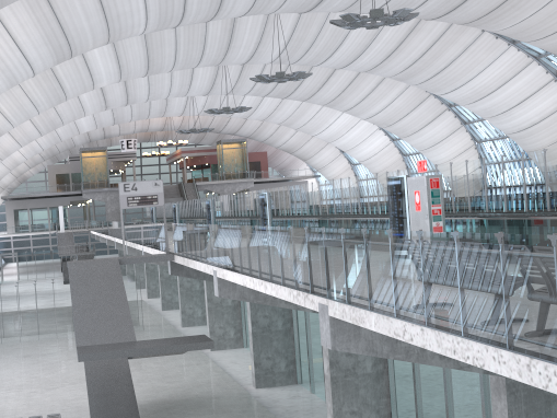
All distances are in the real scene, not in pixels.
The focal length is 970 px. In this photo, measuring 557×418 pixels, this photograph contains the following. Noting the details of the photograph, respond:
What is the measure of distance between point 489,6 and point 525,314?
152ft

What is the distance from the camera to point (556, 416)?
606 inches

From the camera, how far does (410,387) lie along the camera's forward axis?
2389 centimetres

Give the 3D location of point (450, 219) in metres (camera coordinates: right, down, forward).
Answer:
(3.80, 0.23, 21.72)

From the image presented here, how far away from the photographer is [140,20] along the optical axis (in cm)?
4820

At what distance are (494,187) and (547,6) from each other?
3208 cm

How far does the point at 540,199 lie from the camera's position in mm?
20854

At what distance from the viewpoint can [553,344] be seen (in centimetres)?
804

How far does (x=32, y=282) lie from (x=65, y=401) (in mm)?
21309

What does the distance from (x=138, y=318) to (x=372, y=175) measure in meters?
25.3

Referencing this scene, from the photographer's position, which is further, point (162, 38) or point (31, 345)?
point (162, 38)

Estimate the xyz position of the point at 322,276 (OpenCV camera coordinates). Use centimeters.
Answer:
(66, 102, 1471)

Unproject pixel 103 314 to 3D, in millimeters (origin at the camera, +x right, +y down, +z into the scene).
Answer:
(-5165, 3114, 28429)

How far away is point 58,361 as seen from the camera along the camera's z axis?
4368 centimetres

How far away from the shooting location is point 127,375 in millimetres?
30814

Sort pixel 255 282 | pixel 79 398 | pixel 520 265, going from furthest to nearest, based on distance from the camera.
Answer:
1. pixel 79 398
2. pixel 255 282
3. pixel 520 265

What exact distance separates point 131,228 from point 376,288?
3780cm

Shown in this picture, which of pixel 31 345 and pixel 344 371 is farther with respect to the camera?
pixel 31 345

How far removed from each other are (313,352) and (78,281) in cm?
824

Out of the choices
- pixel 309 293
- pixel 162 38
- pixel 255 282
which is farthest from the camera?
pixel 162 38

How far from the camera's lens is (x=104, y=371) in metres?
31.1

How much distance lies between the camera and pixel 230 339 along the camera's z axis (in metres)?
44.6

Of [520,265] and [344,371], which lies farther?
[344,371]
